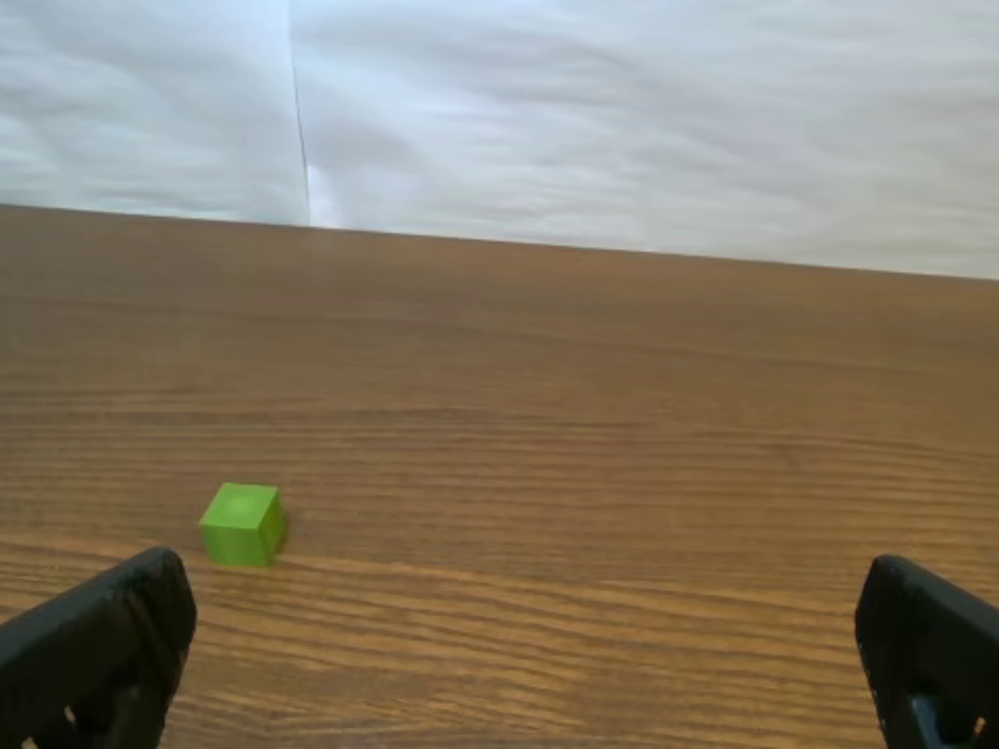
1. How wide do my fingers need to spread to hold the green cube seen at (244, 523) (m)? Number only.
0.037
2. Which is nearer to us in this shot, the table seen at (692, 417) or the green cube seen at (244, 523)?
green cube
